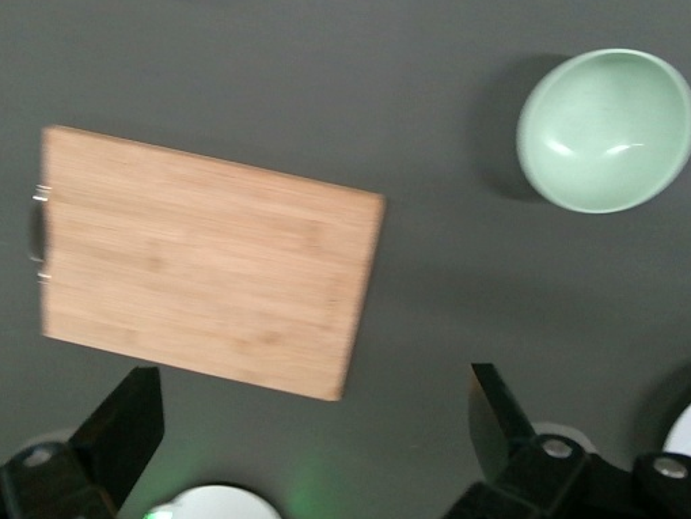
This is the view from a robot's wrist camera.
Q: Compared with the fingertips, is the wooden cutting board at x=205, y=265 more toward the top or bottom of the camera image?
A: top
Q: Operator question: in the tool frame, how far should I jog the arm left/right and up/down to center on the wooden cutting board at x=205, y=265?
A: 13.7 cm left / 3.6 cm down
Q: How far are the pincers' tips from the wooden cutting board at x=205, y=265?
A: approximately 39.2 cm
